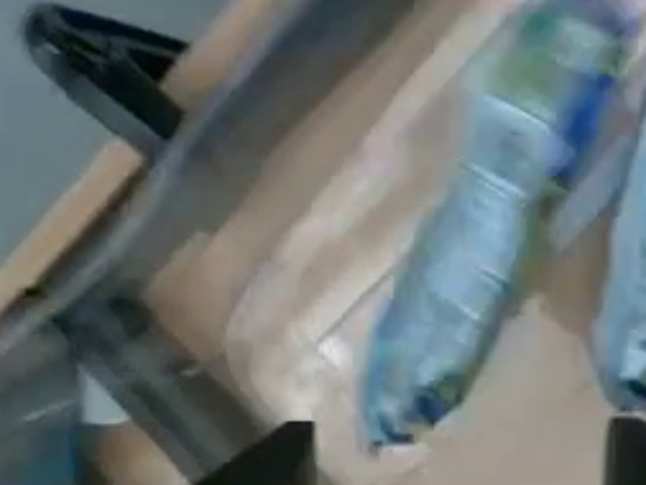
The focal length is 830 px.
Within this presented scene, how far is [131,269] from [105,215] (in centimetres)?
1.9

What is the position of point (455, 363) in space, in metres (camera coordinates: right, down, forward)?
(0.034, 0.031, 0.205)

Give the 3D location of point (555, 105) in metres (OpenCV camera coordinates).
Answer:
(0.055, -0.032, 0.195)

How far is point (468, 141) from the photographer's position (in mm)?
206

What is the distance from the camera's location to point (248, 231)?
245 millimetres

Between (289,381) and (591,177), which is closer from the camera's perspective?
(591,177)

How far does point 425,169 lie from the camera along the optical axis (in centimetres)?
22.9

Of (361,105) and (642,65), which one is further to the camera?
(361,105)

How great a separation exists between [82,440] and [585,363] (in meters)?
0.15

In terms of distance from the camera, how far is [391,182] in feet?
0.76

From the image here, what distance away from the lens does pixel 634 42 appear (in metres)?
0.21

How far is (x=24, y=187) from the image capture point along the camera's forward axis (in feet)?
4.06

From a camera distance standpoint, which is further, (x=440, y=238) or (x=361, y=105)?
(x=361, y=105)

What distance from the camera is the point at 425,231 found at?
0.692ft

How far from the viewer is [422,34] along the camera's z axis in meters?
0.23

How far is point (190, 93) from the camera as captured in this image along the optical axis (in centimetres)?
22.8

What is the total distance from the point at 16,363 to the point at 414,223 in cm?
12.5

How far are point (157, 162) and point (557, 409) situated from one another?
0.13 metres

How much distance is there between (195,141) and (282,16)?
4.0 cm

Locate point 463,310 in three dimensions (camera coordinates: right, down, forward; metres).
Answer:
(0.035, 0.017, 0.203)

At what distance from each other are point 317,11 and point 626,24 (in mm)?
78
